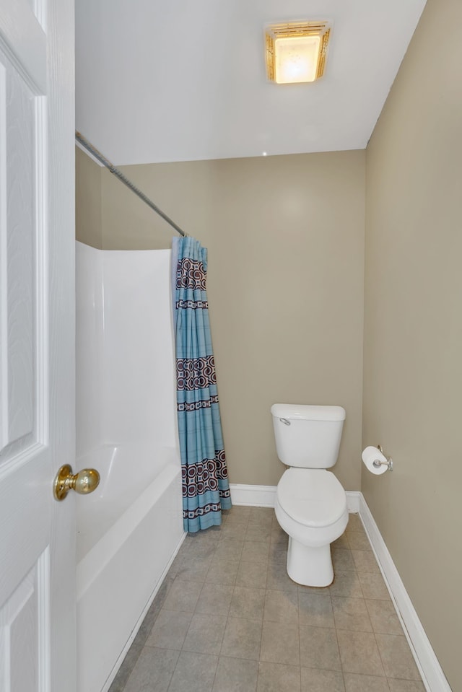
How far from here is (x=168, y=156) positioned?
248cm

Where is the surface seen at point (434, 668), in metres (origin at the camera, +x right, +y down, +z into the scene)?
(0.68, 1.07, 1.23)

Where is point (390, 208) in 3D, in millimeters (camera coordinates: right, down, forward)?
(785, -676, 1818)

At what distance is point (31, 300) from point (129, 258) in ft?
5.86

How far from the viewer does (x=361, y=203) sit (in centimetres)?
238

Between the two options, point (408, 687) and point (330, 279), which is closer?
point (408, 687)

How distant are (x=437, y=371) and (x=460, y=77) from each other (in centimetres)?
89

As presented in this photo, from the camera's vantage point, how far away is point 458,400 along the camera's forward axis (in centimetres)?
110

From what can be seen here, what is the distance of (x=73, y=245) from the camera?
82 cm

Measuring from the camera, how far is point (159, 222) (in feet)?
8.44

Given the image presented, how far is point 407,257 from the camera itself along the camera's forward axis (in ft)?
5.15

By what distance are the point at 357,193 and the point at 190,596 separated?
8.08 feet

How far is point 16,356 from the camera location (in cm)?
62

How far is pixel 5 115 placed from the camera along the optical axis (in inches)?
22.9

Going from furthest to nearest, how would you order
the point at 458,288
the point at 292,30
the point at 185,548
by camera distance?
the point at 185,548 → the point at 292,30 → the point at 458,288

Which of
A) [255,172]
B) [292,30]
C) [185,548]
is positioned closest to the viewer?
[292,30]

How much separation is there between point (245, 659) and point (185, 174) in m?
2.65

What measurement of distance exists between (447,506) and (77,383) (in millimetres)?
1862

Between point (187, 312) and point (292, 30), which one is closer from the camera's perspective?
point (292, 30)

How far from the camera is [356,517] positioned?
7.91 ft

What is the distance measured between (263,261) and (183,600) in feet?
6.41

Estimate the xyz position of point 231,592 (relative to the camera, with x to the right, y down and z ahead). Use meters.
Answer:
(0.00, 1.16, 1.74)

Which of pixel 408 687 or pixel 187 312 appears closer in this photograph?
pixel 408 687
